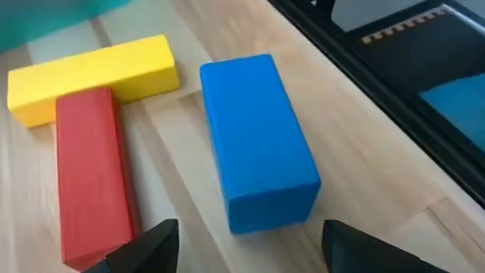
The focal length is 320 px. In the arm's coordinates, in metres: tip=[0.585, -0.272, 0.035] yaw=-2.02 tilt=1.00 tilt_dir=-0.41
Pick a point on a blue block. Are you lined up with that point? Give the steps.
Blue block: at (256, 138)
Where the gripper would land if it went straight down: (253, 235)
Error right in the picture ≈ 0.003 m
Error up in the picture ≈ 0.021 m
Picture right, in the arm's axes = (cos(yaw), sin(yaw)) = (cos(-2.02), sin(-2.02)) = (-0.434, -0.901)
Picture up, in the arm's axes = (-sin(yaw), cos(yaw)) = (0.901, -0.434)
Move = error right * picture right + error up * picture up = 0.003 * (-0.434, -0.901) + 0.021 * (0.901, -0.434) = (0.018, -0.012) m
New position = tip + move = (0.585, -0.272) + (0.018, -0.012) = (0.603, -0.284) m
Length of the move = sqrt(0.018^2 + (-0.012)^2) = 0.022 m
Lined up (within 0.02 m)? 0.022 >= 0.02, so no
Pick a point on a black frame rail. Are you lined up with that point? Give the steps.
Black frame rail: at (417, 129)
Where the gripper would land if it went straight down: (253, 235)
Error right in the picture ≈ 0.076 m
Error up in the picture ≈ 0.051 m
Picture right, in the arm's axes = (cos(yaw), sin(yaw)) = (cos(-2.02), sin(-2.02)) = (-0.434, -0.901)
Picture up, in the arm's axes = (-sin(yaw), cos(yaw)) = (0.901, -0.434)
Move = error right * picture right + error up * picture up = 0.076 * (-0.434, -0.901) + 0.051 * (0.901, -0.434) = (0.013, -0.091) m
New position = tip + move = (0.585, -0.272) + (0.013, -0.091) = (0.598, -0.363) m
Length of the move = sqrt(0.013^2 + (-0.091)^2) = 0.092 m
Lined up (within 0.02 m)? 0.092 >= 0.02, so no
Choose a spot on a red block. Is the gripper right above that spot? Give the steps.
Red block: at (92, 177)
Where the gripper would land if it went straight down: (253, 235)
Error right in the picture ≈ -0.057 m
Error up in the picture ≈ 0.020 m
Picture right, in the arm's axes = (cos(yaw), sin(yaw)) = (cos(-2.02), sin(-2.02)) = (-0.434, -0.901)
Picture up, in the arm's axes = (-sin(yaw), cos(yaw)) = (0.901, -0.434)
Move = error right * picture right + error up * picture up = -0.057 * (-0.434, -0.901) + 0.020 * (0.901, -0.434) = (0.043, 0.043) m
New position = tip + move = (0.585, -0.272) + (0.043, 0.043) = (0.628, -0.229) m
Length of the move = sqrt(0.043^2 + 0.043^2) = 0.061 m
Lined up (within 0.02 m)? 0.061 >= 0.02, so no
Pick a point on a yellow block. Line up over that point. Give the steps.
Yellow block: at (95, 77)
Where the gripper would land if it went straight down: (253, 235)
Error right in the picture ≈ -0.067 m
Error up in the picture ≈ 0.071 m
Picture right, in the arm's axes = (cos(yaw), sin(yaw)) = (cos(-2.02), sin(-2.02)) = (-0.434, -0.901)
Picture up, in the arm's axes = (-sin(yaw), cos(yaw)) = (0.901, -0.434)
Move = error right * picture right + error up * picture up = -0.067 * (-0.434, -0.901) + 0.071 * (0.901, -0.434) = (0.093, 0.030) m
New position = tip + move = (0.585, -0.272) + (0.093, 0.030) = (0.678, -0.242) m
Length of the move = sqrt(0.093^2 + 0.030^2) = 0.098 m
Lined up before moving (within 0.02 m)? 0.098 >= 0.02, so no
